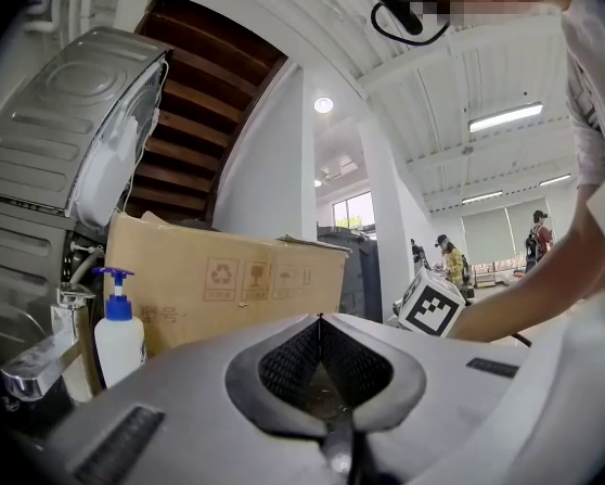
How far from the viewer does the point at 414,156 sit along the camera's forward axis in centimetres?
231.2

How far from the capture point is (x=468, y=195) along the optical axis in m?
2.896

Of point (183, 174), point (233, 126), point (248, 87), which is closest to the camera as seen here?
point (248, 87)

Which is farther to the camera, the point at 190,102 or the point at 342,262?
the point at 190,102

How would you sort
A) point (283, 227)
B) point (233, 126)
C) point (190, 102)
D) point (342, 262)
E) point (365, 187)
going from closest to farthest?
point (342, 262) < point (283, 227) < point (190, 102) < point (233, 126) < point (365, 187)

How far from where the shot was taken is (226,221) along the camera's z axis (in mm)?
1628

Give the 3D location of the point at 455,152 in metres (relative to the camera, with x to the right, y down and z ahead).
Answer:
(2.531, -1.470, 1.807)

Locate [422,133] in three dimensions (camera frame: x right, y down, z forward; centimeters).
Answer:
(178.9, -162.8, 178.2)

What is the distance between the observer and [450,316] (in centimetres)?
14.6

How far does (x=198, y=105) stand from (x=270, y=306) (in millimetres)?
1740

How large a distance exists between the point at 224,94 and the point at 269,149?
2.652 ft

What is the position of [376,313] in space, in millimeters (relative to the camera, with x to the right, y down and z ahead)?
(619, 612, 1263)

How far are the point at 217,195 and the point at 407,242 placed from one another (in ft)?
7.937

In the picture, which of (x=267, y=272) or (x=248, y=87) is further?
(x=248, y=87)

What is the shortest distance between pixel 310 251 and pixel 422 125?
8.756 feet

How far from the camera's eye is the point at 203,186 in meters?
1.698

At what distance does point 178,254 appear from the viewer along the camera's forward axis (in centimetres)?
21.5

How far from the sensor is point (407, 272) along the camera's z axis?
42.97 inches

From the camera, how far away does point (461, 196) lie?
2.991 m

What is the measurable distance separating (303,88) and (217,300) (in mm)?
1374

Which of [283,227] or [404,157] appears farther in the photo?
[404,157]

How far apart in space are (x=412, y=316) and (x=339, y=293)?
0.300 m

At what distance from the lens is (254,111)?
1.546 metres
